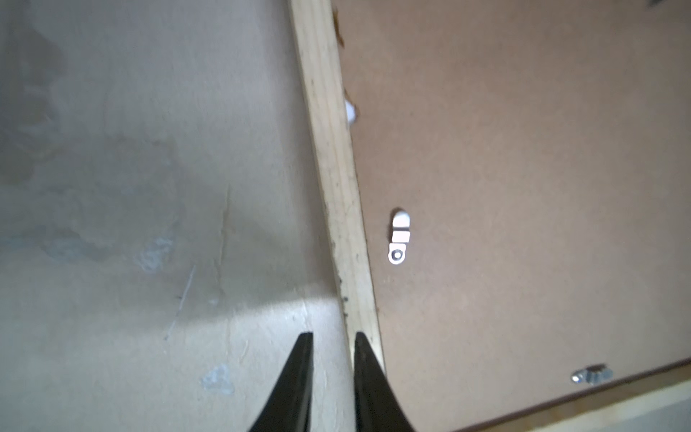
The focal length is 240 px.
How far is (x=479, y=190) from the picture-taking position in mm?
124

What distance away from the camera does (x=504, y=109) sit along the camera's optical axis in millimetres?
118

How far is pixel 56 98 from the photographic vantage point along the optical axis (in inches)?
3.90

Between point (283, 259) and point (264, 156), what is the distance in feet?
0.155

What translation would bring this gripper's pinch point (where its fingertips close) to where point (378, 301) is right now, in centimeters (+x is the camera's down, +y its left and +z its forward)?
(-0.5, -2.6, 3.4)

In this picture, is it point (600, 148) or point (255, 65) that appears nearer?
point (255, 65)

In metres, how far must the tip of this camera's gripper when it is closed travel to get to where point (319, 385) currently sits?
0.058

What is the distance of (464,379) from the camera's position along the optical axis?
0.145 m

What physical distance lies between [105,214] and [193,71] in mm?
71

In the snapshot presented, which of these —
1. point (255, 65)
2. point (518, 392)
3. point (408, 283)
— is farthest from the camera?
point (518, 392)

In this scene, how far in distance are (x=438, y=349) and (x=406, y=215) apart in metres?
0.078

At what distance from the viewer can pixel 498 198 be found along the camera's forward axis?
0.127 meters

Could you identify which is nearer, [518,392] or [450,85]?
[450,85]

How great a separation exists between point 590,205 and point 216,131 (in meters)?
0.201

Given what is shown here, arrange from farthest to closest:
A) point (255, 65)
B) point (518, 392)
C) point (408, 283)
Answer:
point (518, 392), point (408, 283), point (255, 65)

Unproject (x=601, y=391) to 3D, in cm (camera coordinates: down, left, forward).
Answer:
(11.3, -17.9, 16.1)

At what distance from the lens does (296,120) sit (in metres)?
0.111

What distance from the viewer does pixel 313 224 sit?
0.392 feet

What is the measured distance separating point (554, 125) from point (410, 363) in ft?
0.466

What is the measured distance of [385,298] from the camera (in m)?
0.129

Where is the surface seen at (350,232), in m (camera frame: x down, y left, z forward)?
(0.010, -0.008, 0.107)

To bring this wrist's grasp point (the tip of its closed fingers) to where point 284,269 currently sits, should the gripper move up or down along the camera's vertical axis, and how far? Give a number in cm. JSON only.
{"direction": "up", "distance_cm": 2.2}

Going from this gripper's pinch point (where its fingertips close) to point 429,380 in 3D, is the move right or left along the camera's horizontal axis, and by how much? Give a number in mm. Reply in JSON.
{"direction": "right", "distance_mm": 59}

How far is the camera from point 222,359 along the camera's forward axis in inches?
4.95

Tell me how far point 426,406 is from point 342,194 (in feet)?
0.441

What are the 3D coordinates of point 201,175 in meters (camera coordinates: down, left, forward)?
(-0.014, 0.059, 0.110)
